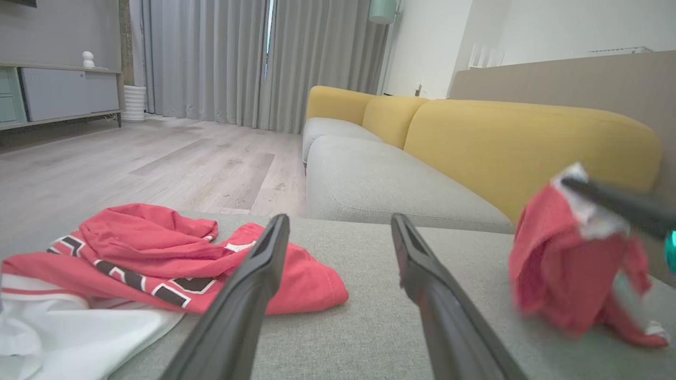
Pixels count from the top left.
- the yellow backrest at (x=528, y=142) z distance from camera: 2.6 ft
- further back: the red garment at (x=555, y=264) or the surface at (x=331, y=46): the surface at (x=331, y=46)
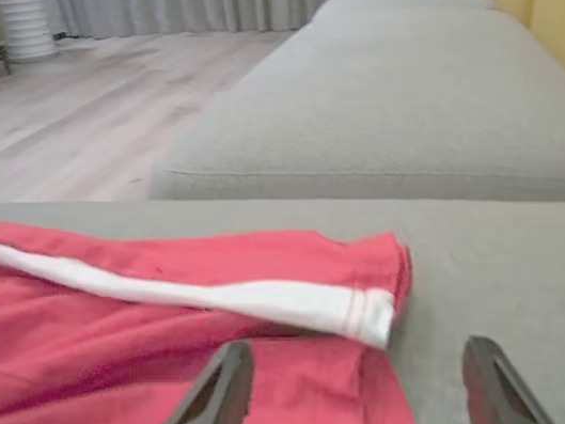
- the surface at (x=359, y=237) z distance from camera: 1.1 ft
- further back: the surface at (x=212, y=283) or the surface at (x=188, y=24): the surface at (x=188, y=24)
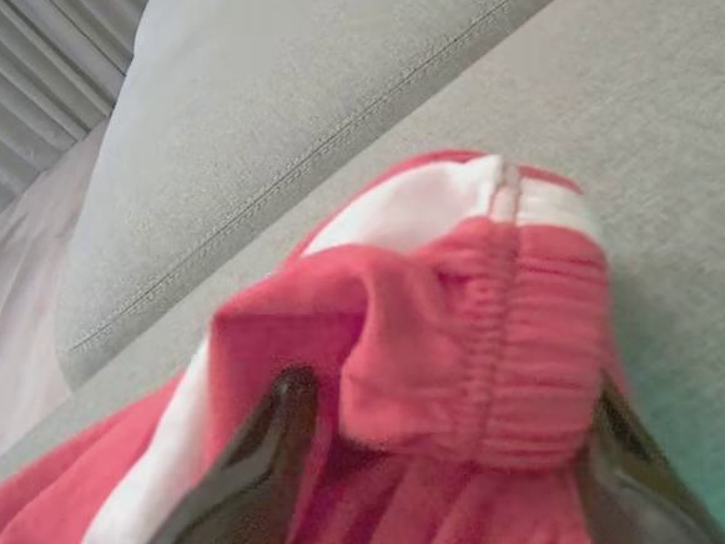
- the surface at (x=196, y=166) z distance from camera: 1.7 ft
- further back: the surface at (x=605, y=144) or the surface at (x=145, y=207): the surface at (x=145, y=207)
